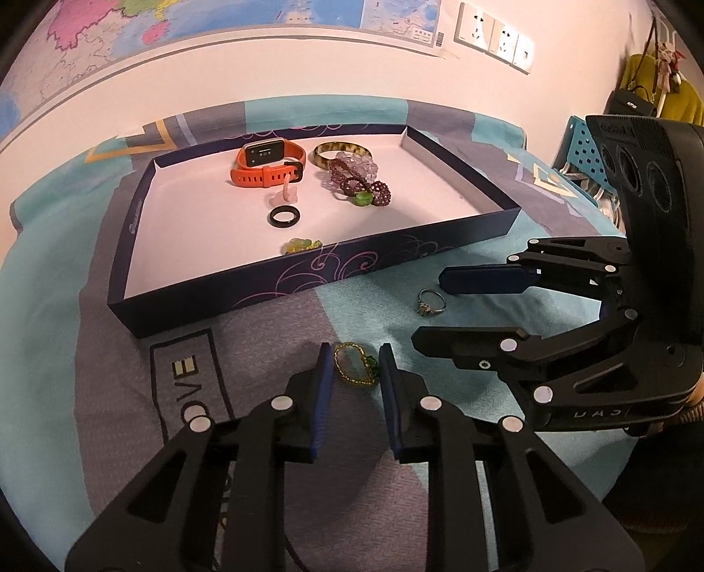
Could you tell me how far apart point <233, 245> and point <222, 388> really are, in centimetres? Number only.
9.5
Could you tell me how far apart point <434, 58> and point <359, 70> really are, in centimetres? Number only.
14.4
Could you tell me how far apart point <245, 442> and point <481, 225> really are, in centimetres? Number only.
19.6
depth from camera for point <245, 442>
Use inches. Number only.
2.4
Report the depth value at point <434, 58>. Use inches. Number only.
12.8
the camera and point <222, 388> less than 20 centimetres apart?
Yes.
